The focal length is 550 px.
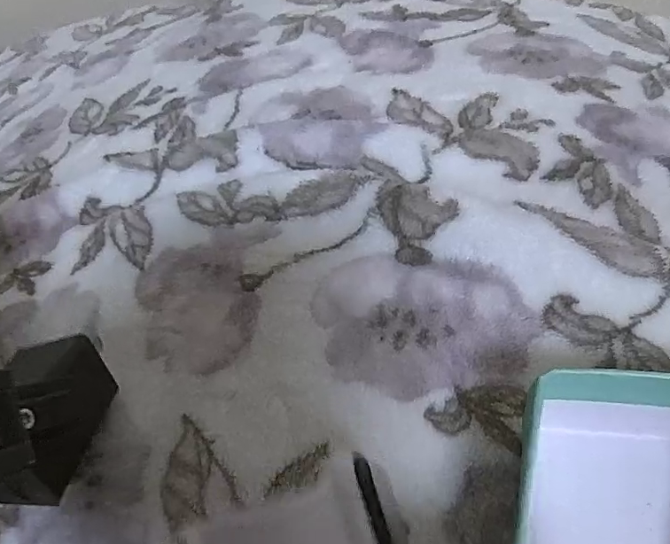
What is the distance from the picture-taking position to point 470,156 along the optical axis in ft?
0.729

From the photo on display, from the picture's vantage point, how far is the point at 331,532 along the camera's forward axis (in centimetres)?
11.0

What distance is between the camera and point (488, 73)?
0.265 metres

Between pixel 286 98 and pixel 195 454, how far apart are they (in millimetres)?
188

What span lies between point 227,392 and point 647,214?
17.3 centimetres

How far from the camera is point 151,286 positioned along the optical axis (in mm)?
208

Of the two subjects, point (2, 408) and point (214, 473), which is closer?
point (2, 408)

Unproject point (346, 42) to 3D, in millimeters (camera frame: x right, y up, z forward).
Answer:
(8, 139, 307)

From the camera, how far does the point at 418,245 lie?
196 millimetres

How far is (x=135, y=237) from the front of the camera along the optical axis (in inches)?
8.97

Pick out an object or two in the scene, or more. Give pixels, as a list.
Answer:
- teal-rimmed white tray [540, 465]

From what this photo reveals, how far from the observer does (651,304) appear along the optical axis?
0.166 meters

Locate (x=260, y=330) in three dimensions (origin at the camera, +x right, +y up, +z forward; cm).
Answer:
(-2.5, -2.0, 18.5)

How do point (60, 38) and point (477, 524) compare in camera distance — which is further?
point (60, 38)

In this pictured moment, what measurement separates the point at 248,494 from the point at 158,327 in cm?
7.6

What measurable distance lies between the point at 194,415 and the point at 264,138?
0.434ft

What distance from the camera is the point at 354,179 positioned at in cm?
22.1

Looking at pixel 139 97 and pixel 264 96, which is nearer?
pixel 264 96
